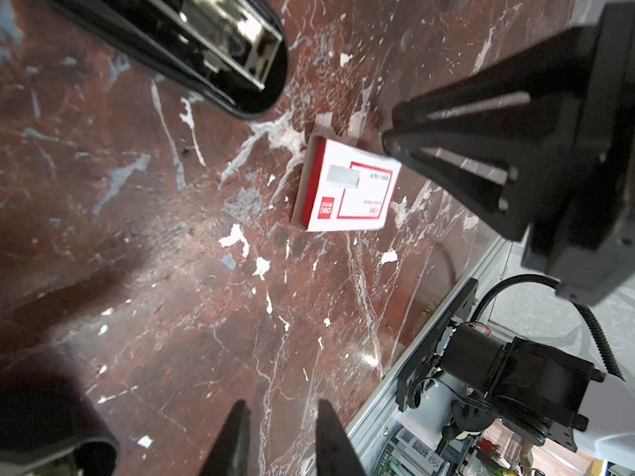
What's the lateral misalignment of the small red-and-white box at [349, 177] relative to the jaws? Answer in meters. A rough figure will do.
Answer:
right: 0.03 m
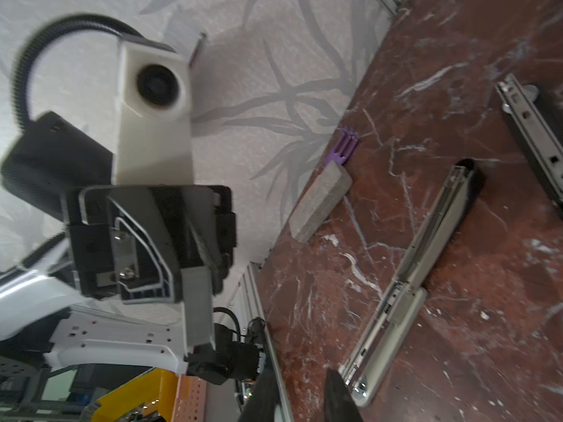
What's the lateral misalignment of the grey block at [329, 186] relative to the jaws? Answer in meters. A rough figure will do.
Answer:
right: 0.07 m
